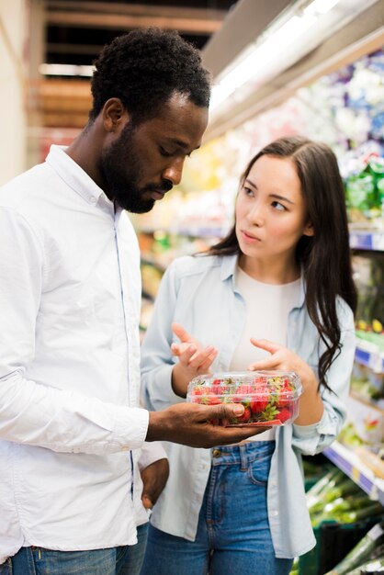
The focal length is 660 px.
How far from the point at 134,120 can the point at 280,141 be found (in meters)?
0.70

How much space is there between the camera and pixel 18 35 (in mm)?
5918

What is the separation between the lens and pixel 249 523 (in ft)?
6.15

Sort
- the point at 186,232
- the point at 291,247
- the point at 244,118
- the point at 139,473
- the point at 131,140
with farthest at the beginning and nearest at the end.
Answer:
the point at 186,232, the point at 244,118, the point at 291,247, the point at 139,473, the point at 131,140

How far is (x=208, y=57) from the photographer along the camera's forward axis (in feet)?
11.3

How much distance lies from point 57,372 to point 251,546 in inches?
33.0

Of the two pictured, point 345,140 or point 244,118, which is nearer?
point 345,140

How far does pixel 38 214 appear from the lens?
4.49ft

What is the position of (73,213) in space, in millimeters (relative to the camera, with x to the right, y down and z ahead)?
(-260, -163, 1458)

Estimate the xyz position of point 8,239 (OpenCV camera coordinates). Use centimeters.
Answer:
(-36, -9, 129)

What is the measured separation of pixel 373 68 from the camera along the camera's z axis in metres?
2.84

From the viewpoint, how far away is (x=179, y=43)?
59.6 inches

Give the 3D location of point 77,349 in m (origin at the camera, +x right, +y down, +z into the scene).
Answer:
(-0.24, 0.13, 1.41)

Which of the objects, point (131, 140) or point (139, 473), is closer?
point (131, 140)

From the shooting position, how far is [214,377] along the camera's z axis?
66.3 inches

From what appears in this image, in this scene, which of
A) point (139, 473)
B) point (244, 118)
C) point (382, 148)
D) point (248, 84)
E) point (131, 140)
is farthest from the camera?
point (244, 118)

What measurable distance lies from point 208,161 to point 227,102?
165cm

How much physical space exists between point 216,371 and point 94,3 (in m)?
10.9

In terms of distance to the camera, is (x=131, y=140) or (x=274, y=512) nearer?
(x=131, y=140)

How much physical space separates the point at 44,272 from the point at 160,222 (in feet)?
17.2

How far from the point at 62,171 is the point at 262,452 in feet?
3.20

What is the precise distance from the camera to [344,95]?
3.10 m

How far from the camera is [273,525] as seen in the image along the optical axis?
1.87m
